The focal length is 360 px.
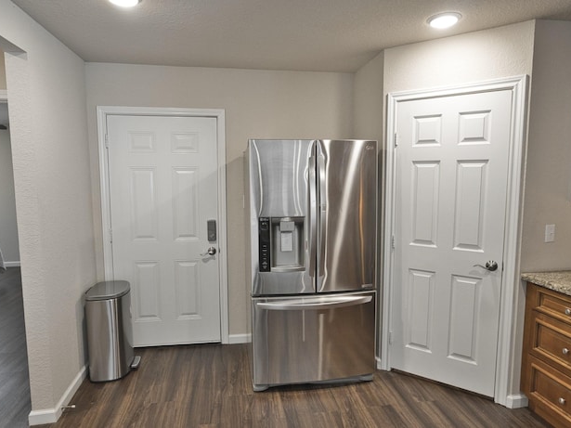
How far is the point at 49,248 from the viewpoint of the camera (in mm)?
2211

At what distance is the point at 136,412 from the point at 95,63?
103 inches

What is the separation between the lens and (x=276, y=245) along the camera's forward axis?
2517 mm

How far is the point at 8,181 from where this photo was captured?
6.03 meters

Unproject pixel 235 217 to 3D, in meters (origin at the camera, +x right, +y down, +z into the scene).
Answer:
(-0.45, 0.03, 3.21)

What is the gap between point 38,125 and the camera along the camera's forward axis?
2.12 metres

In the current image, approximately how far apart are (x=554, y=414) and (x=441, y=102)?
201 cm

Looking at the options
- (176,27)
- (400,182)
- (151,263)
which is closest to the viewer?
(176,27)

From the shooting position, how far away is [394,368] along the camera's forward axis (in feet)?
9.14

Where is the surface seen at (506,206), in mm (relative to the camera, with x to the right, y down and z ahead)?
(1393, -47, 2291)

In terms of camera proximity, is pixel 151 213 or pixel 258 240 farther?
pixel 151 213

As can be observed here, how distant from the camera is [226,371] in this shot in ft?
9.20

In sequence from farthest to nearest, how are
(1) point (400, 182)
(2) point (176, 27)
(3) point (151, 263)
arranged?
(3) point (151, 263) > (1) point (400, 182) > (2) point (176, 27)

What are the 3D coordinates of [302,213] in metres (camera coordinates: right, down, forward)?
(0.11, -0.01, 2.47)

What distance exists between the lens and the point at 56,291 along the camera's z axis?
89.2 inches

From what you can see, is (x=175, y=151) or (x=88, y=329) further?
(x=175, y=151)

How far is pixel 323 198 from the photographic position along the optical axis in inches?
97.0

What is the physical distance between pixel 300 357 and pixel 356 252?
32.9 inches

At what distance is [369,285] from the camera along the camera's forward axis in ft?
8.57

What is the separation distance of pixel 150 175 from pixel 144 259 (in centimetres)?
72

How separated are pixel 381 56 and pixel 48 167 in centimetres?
241

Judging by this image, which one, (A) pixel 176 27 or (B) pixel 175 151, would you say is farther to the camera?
(B) pixel 175 151

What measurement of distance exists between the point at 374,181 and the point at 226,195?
130 cm
